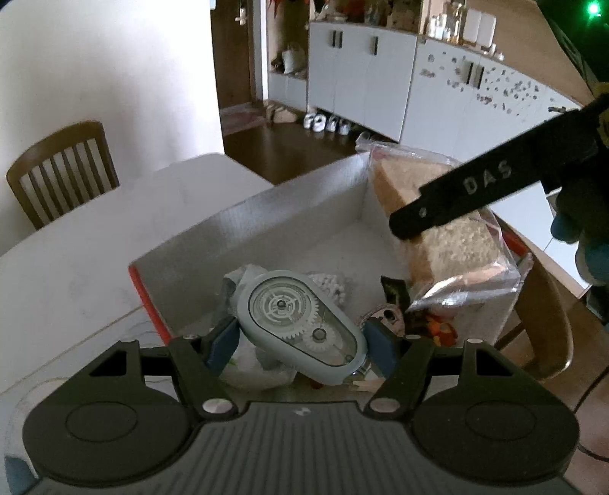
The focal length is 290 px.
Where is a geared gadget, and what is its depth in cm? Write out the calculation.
Pixel: (284, 313)
Endpoints: (274, 355), (330, 300)
Apparent span = √((330 − 274)² + (355 − 300)²) = 78 px
Physical span ≈ 3.8 cm
Distance = focal length × physical span ÷ apparent span = 290 × 3.8 ÷ 78 = 14.1 cm
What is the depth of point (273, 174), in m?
1.830
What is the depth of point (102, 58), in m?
0.639
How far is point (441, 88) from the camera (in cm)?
134.1
